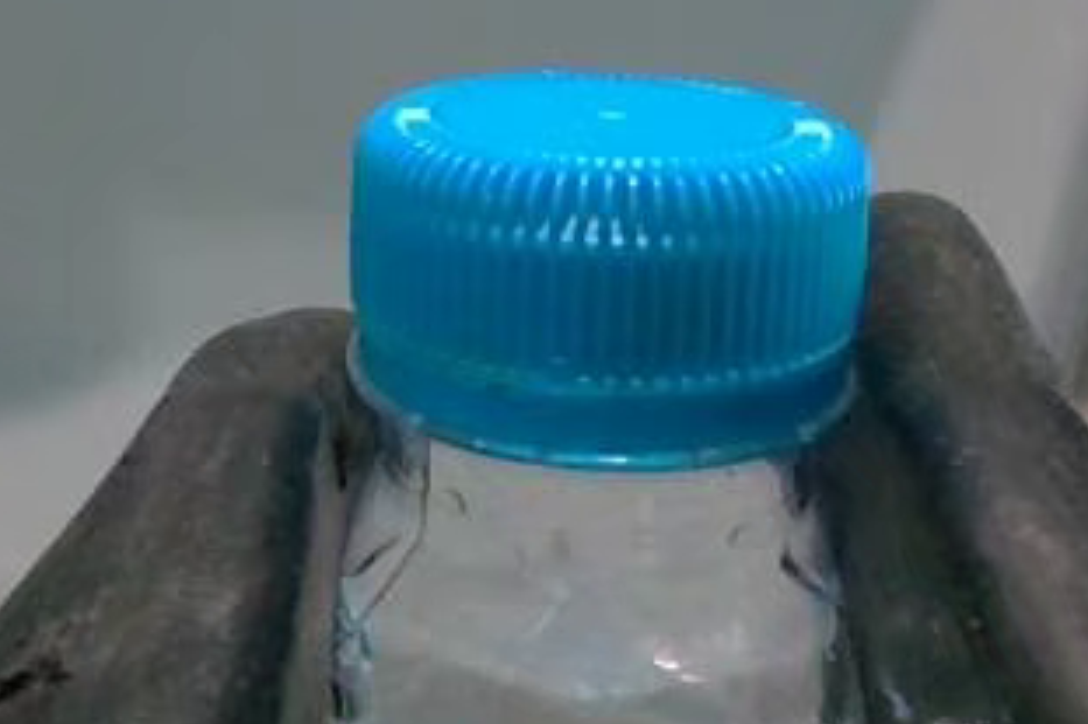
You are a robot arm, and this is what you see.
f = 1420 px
**Question:** The blue cap less wide than 1 cm?
**Answer:** no

**Question:** Depth reading at the blue cap?
**Answer:** ~6.9 cm

